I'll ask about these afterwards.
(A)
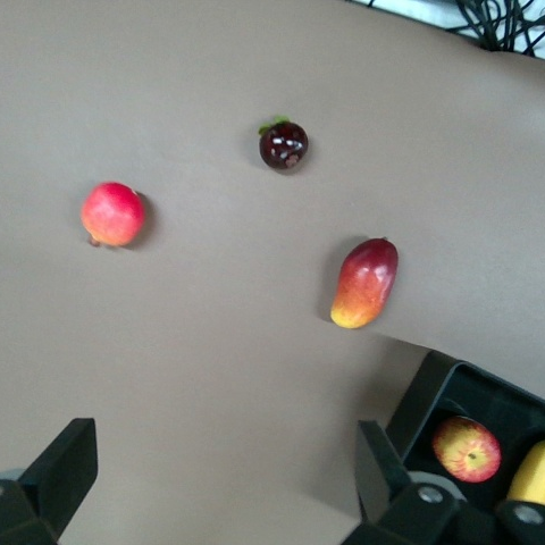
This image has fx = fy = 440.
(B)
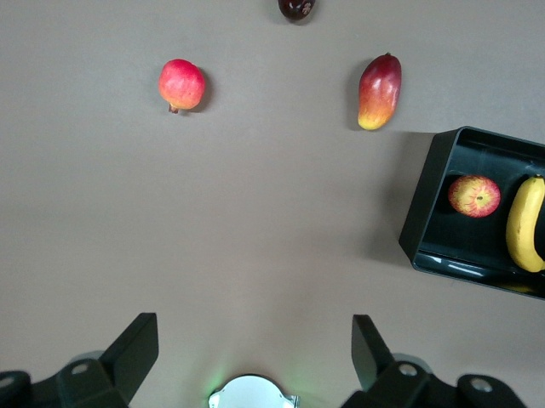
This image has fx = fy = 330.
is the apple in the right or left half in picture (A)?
Right
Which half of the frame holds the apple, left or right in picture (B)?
Right
